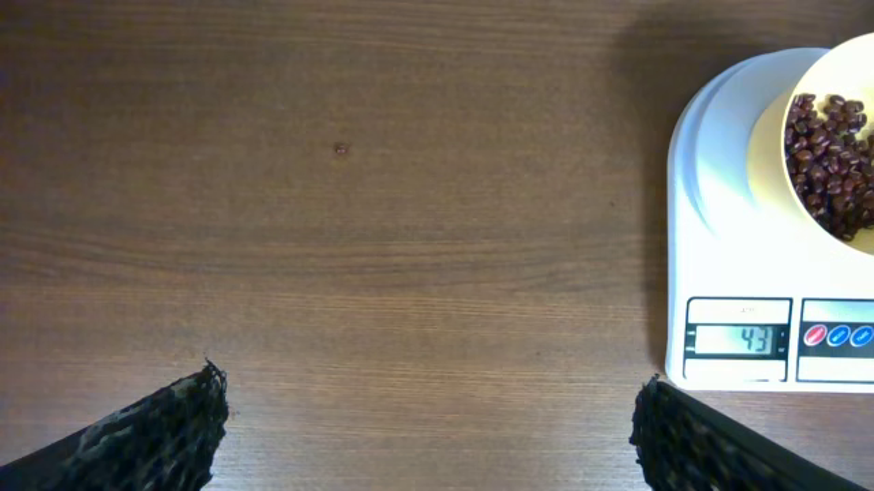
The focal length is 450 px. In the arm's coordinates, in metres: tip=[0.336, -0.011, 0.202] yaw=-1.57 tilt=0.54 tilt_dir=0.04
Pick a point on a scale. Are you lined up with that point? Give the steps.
Scale: at (769, 281)
Where the gripper would land: (442, 320)
Gap right in the picture ≈ 0.211 m
Gap up in the picture ≈ 0.029 m
Picture right, in the arm's axes = (cos(yaw), sin(yaw)) = (cos(-1.57), sin(-1.57)) = (0.001, -1.000)
Picture up, in the arm's axes = (-sin(yaw), cos(yaw)) = (1.000, 0.001)
Move = gap right × picture right + gap up × picture up = 0.211 × (0.001, -1.000) + 0.029 × (1.000, 0.001) = (0.029, -0.211) m
Goal = tip + move = (0.336, -0.011) + (0.029, -0.211) = (0.365, -0.222) m
Length of the move = √(0.029² + (-0.211)²) = 0.213 m
Lined up (within 0.02 m)? 0.213 ≥ 0.02, so no
